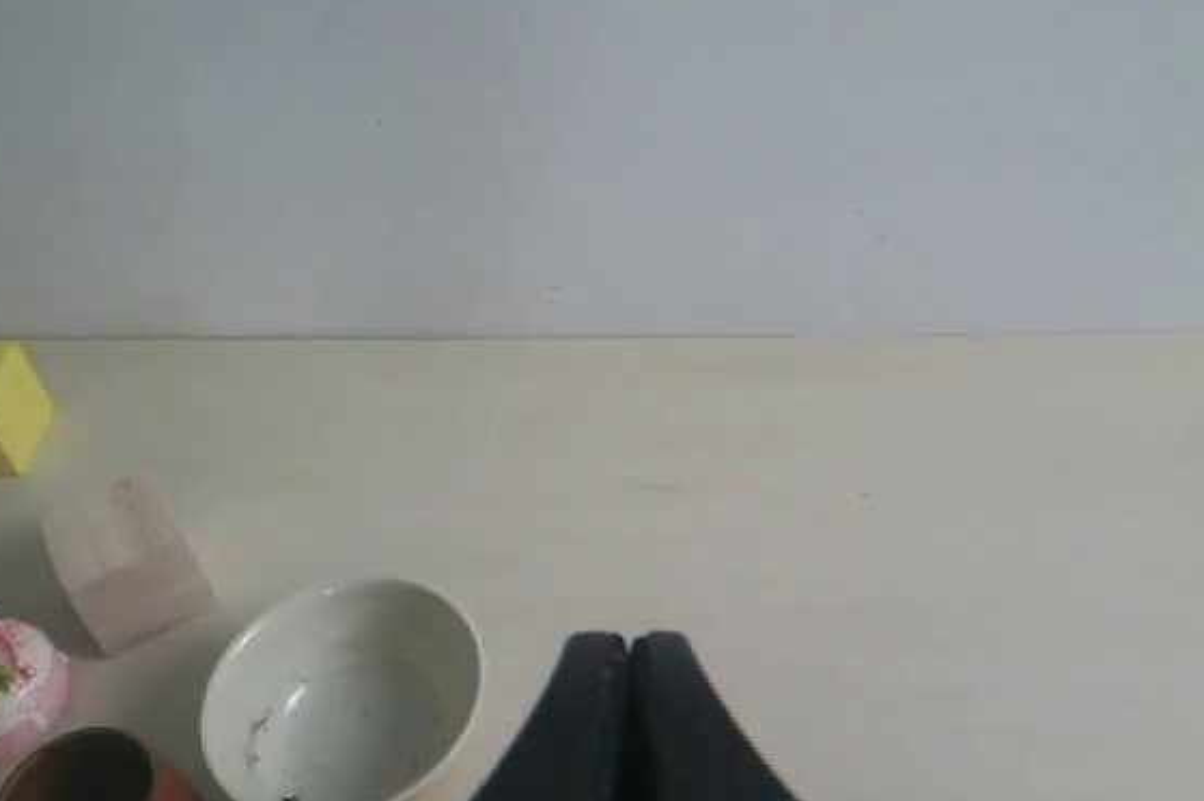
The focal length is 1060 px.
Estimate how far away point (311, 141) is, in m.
0.632
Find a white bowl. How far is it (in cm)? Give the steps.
Position in the image: (343, 696)
Edge pixels: (275, 608), (410, 793)
Size in pixels = √((410 - 275)² + (793 - 608)²) = 229 px
Actual size ≈ 10.9 cm
Distance = focal length · actual size / size in pixels = 1060 · 10.9 / 229 = 50.5 cm
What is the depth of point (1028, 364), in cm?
69.1
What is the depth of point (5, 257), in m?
0.712
